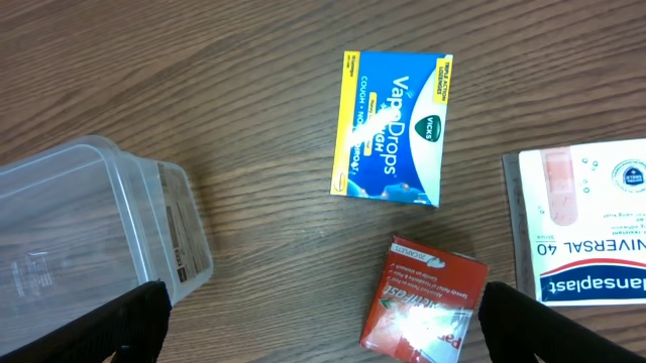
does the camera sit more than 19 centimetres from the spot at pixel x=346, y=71 Yes
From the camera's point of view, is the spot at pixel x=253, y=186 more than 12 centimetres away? Yes
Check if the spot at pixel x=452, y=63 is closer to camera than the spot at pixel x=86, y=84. Yes
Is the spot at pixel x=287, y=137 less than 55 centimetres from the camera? Yes
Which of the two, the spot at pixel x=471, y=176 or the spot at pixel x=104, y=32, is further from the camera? The spot at pixel x=104, y=32
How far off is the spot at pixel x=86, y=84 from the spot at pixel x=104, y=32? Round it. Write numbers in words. Five centimetres
